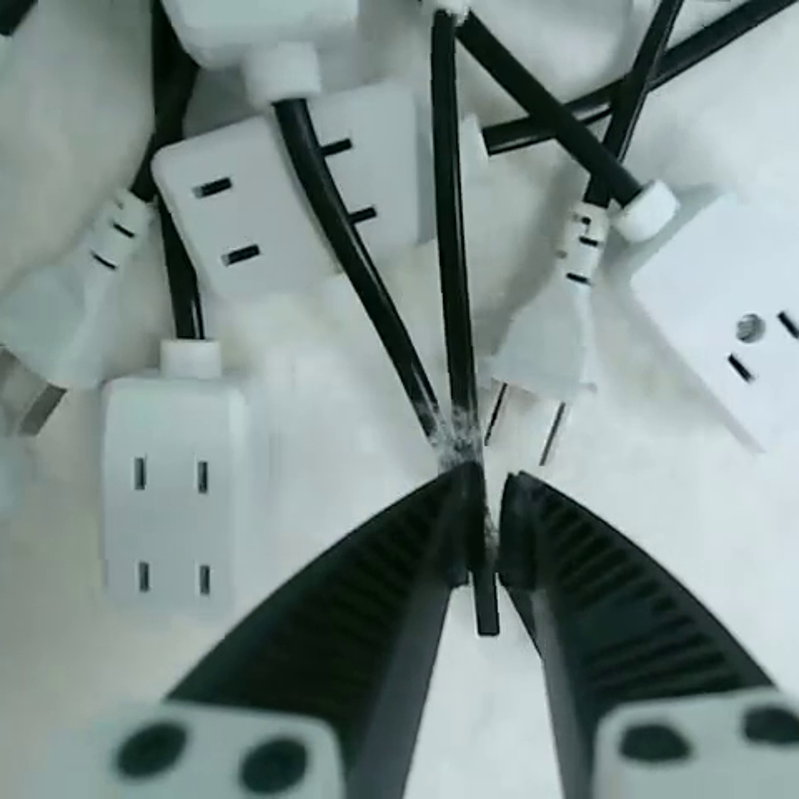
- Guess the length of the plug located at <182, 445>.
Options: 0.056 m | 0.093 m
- 0.056 m
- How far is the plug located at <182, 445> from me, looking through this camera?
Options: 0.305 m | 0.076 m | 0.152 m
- 0.152 m
